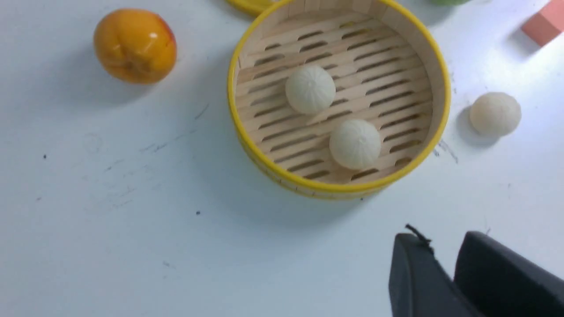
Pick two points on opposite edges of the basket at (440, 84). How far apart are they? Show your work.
Physical span ≈ 21.9 cm
Edge pixels: (228, 99), (450, 99)
Span in pixels = 450 - 228 = 222 px
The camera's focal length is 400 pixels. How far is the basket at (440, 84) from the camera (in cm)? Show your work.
Distance from the camera = focal length * physical span / span in pixels = 400 * 21.9 / 222 = 39.5 cm
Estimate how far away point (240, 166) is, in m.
0.444
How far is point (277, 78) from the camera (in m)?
0.438
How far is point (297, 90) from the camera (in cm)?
39.7
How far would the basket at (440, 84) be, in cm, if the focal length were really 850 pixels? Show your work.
Distance from the camera = focal length * physical span / span in pixels = 850 * 21.9 / 222 = 83.9 cm
